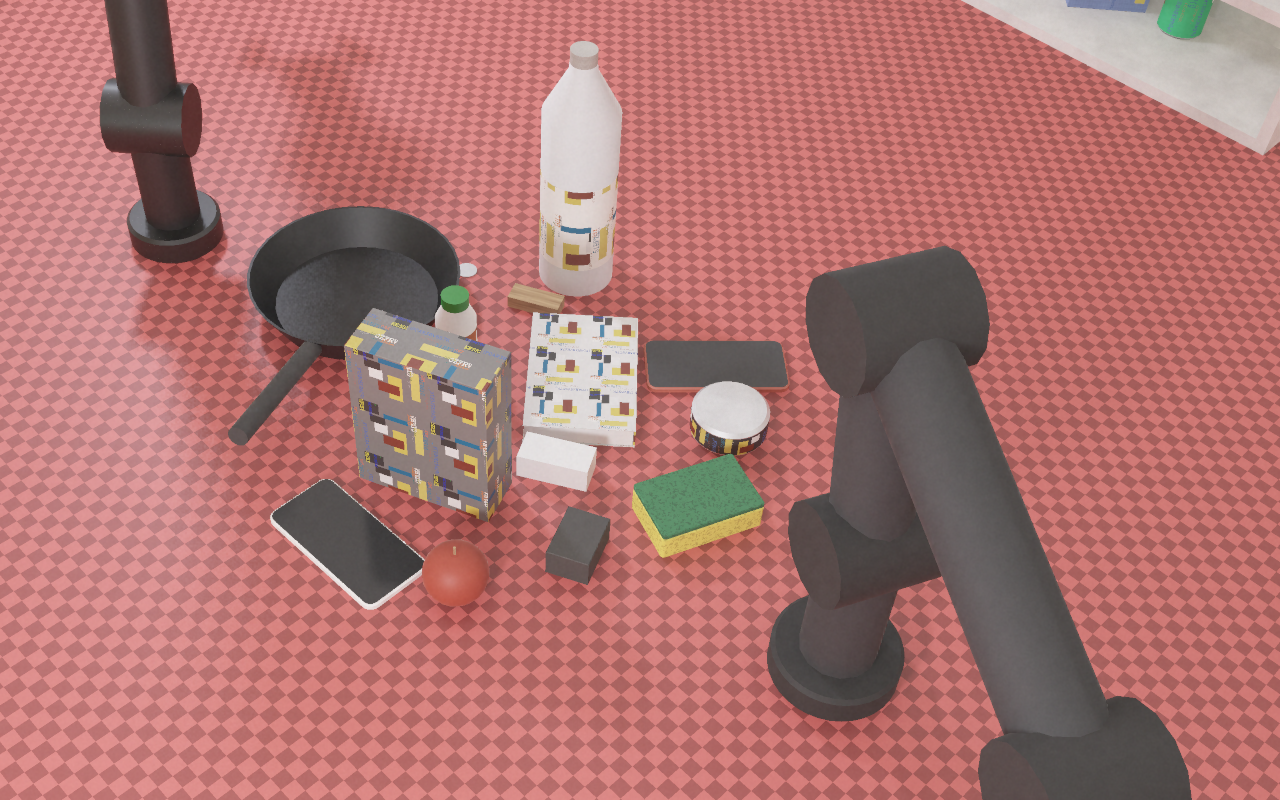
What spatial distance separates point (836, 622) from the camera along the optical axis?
1281 mm

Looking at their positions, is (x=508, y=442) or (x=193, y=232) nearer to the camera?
(x=508, y=442)

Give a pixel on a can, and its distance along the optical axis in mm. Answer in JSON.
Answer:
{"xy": [729, 418], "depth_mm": 1555}

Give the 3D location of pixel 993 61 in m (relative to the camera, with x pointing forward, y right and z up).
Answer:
(2.128, 0.516, 0.494)

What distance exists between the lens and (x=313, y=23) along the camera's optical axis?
2087 mm

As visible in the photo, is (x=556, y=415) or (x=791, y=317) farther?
(x=791, y=317)

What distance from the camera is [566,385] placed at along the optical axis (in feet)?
5.206

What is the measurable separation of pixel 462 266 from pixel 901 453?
0.813 meters

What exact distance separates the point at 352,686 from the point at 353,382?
0.288m

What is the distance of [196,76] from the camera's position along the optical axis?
1.981 metres

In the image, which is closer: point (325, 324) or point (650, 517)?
point (650, 517)

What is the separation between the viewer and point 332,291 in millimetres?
1698

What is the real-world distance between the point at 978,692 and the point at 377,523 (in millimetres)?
609

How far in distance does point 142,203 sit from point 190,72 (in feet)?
1.157

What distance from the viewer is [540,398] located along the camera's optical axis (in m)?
1.571

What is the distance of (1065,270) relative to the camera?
181.2 centimetres

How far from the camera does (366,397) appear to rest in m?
1.415

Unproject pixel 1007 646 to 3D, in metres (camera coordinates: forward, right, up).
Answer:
(1.005, 0.253, -0.170)

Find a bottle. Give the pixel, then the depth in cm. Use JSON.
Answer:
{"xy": [579, 177], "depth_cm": 159.7}
